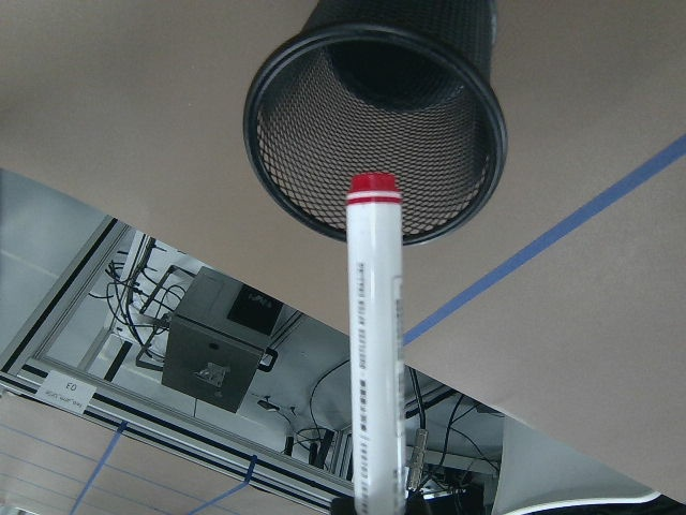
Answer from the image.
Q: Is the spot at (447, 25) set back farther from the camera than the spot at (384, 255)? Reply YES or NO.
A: YES
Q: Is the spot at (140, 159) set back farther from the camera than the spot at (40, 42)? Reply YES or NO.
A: YES
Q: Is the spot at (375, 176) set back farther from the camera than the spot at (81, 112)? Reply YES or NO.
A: NO
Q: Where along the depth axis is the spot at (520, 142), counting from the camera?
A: 27.1 centimetres
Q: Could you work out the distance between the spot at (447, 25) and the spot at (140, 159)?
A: 24.9 centimetres
